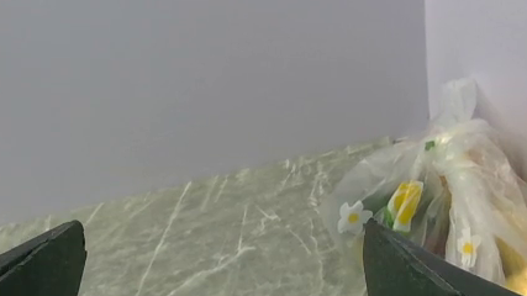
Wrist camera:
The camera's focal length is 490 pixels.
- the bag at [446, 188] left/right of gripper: Right.
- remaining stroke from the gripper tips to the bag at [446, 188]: 0.20 m.
